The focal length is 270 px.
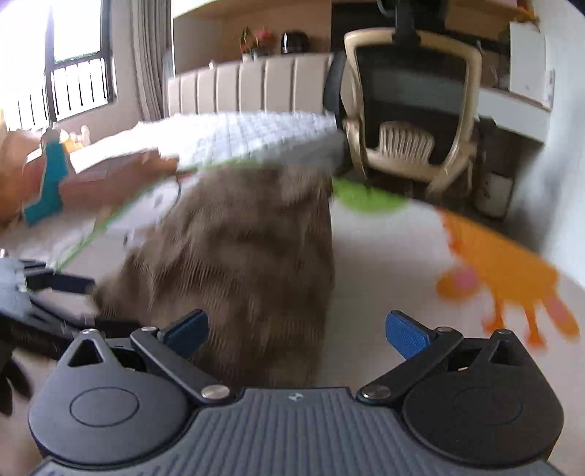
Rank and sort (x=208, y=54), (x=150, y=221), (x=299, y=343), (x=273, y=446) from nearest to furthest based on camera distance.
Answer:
(x=273, y=446) < (x=299, y=343) < (x=150, y=221) < (x=208, y=54)

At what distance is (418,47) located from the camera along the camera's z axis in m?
0.593

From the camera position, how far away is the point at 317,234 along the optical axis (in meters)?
0.216

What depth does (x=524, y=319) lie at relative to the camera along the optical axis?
18.6cm

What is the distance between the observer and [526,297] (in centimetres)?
20.6

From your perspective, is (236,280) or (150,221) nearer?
(236,280)

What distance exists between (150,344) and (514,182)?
1834mm

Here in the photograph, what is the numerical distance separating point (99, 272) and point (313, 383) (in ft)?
0.754

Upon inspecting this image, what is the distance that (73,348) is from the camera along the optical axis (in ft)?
0.202

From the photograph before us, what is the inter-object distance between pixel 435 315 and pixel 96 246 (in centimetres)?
37.4

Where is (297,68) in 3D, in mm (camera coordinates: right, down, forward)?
(14, -912, 1190)

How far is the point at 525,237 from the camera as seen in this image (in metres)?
1.028

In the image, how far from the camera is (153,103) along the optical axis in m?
2.194

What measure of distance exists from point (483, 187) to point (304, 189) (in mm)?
1672

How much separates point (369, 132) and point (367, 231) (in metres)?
0.771

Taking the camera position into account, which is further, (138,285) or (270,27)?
(270,27)

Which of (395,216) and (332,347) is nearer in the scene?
(332,347)

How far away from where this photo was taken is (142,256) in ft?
0.688

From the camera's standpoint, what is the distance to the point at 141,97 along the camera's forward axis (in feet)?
6.851

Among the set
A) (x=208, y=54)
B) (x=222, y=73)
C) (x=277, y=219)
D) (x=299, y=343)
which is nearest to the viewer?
(x=299, y=343)

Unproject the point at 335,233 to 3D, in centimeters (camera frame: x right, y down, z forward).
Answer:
(4.4, -1.5, 29.8)

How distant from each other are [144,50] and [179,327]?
2979 millimetres

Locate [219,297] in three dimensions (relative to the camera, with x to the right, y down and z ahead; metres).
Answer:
(-0.049, 0.033, 0.174)
